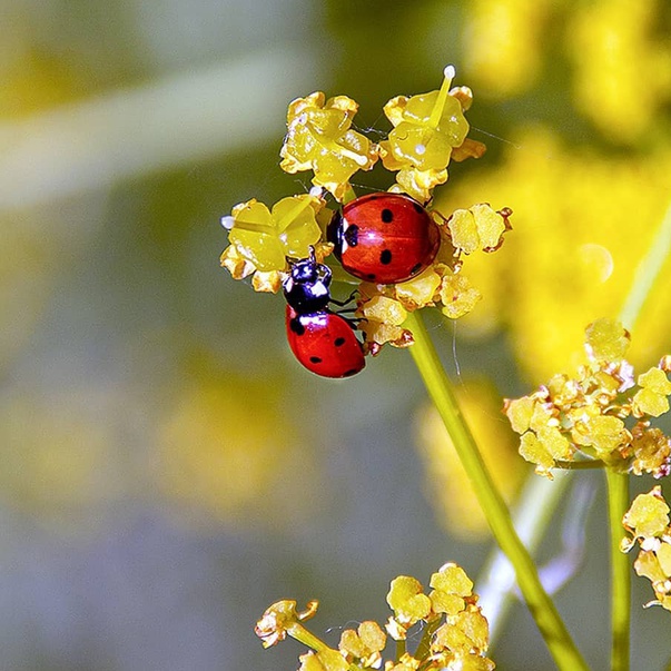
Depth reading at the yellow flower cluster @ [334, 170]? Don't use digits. Eight centimetres.
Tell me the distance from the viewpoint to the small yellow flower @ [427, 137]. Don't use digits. Seven centimetres.
